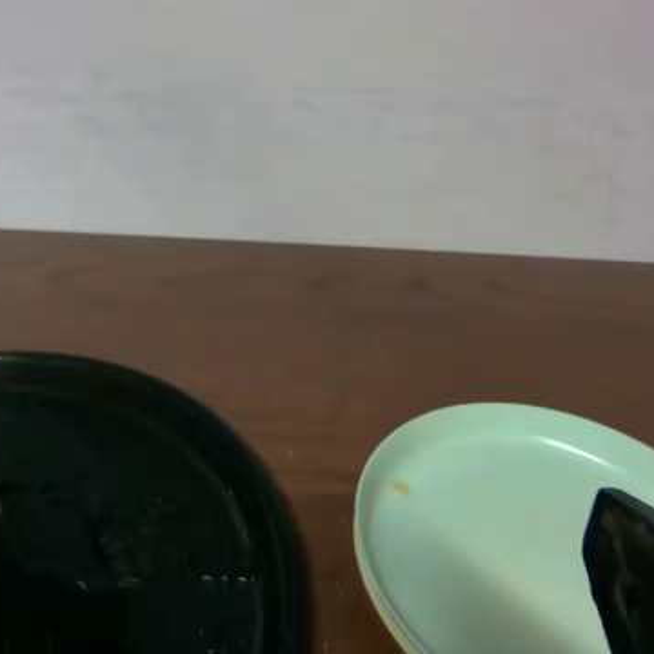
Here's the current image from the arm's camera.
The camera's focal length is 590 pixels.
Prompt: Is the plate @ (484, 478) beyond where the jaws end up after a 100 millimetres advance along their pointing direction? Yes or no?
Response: yes

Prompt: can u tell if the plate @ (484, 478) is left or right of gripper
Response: right

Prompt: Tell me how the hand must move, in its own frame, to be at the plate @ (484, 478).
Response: 107 millimetres right, 140 millimetres down and 188 millimetres forward

